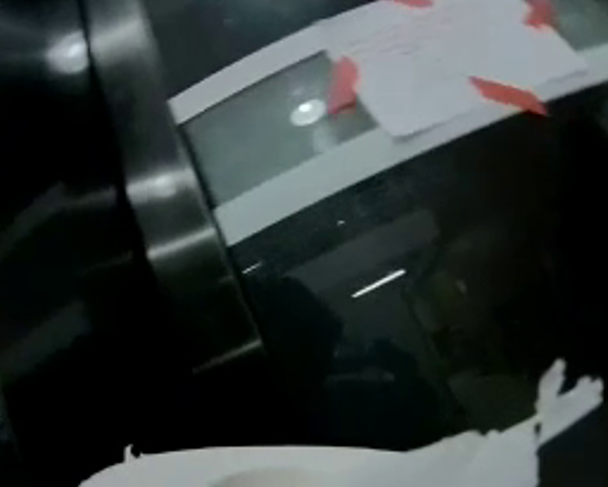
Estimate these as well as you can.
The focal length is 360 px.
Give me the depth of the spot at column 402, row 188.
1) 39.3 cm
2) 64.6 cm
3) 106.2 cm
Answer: 1
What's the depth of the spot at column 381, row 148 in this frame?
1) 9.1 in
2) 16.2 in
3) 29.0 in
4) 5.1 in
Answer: 2
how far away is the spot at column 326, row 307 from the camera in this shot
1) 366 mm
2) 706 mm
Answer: 1
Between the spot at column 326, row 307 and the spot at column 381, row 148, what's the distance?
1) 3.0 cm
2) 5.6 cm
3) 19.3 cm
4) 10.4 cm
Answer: 3
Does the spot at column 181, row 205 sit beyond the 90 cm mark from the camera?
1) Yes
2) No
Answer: 2
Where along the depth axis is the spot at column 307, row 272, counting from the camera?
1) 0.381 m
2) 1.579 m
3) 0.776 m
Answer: 1
